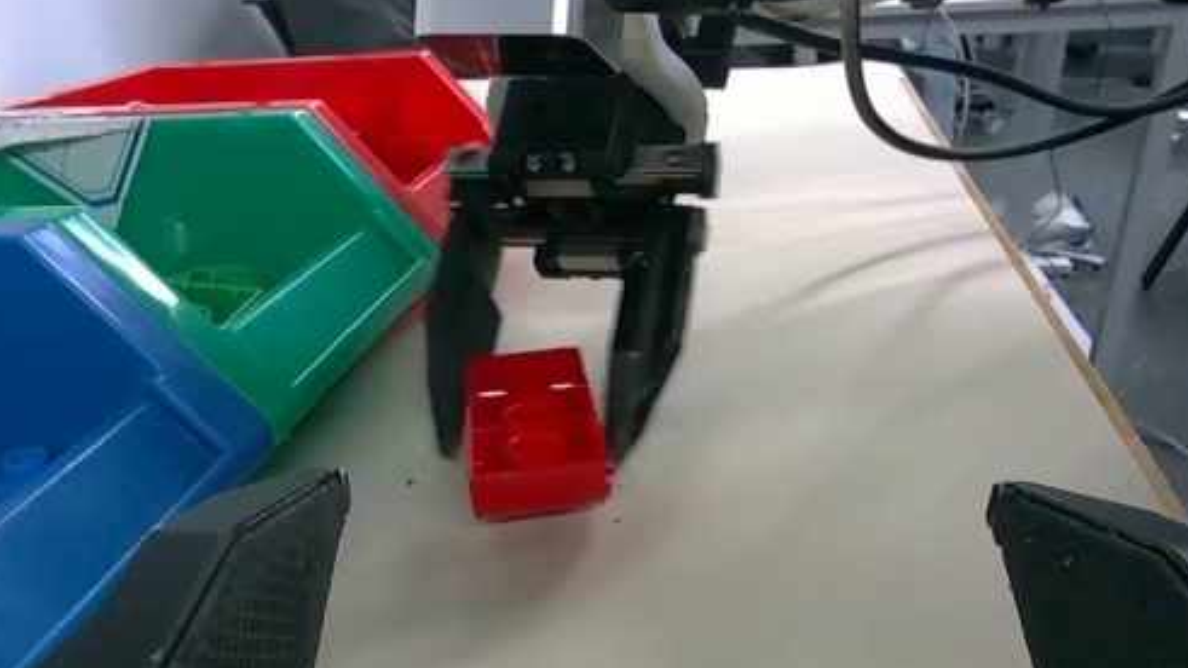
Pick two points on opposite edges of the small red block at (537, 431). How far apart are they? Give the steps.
Physical size ≈ 3.2 cm
Endpoints: (469, 440), (601, 424)
Size in the image = √((601 − 469)² + (440 − 424)²) = 133 px
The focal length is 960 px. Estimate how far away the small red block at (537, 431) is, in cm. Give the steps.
Distance = focal length × physical size / size in the image = 960 × 3.2 / 133 = 23.1 cm
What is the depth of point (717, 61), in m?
0.255
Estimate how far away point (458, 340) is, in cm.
25.7
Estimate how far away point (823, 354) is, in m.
0.294
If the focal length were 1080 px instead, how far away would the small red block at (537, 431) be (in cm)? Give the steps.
Distance = focal length × physical size / size in the image = 1080 × 3.2 / 133 = 26.0 cm
